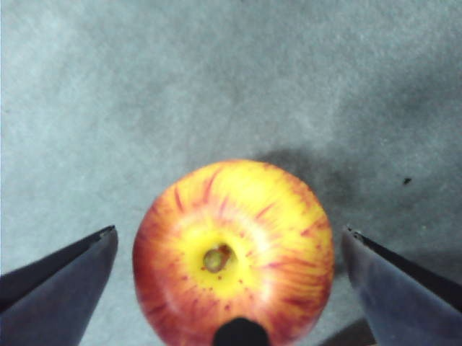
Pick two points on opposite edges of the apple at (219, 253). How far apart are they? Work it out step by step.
Real size ~ 6.6 cm
Edge pixels: (133, 253), (333, 253)
Apparent size = 333 - 133 = 200 px
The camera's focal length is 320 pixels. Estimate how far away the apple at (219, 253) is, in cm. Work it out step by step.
Distance = focal length * real size / apparent size = 320 * 6.6 / 200 = 10.6 cm
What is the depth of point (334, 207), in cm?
15.3
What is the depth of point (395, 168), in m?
0.148
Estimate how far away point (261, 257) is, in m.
0.096
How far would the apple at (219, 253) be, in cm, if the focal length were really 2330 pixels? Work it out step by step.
Distance = focal length * real size / apparent size = 2330 * 6.6 / 200 = 76.9 cm
